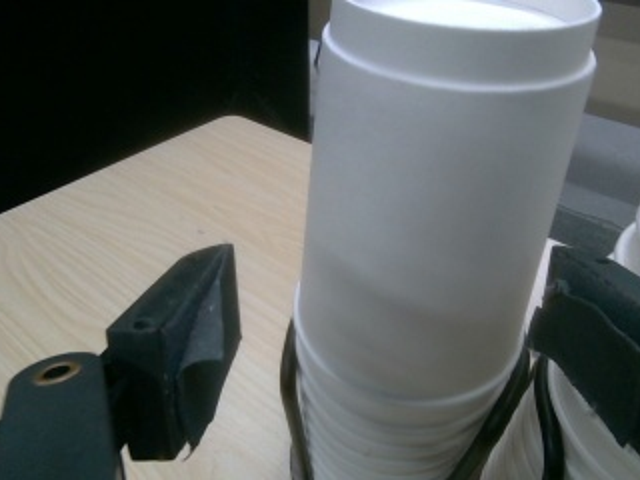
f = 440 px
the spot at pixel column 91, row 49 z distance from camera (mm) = 974
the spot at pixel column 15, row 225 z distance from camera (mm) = 456
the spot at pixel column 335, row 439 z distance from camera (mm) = 171
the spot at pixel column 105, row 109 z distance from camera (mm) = 1048
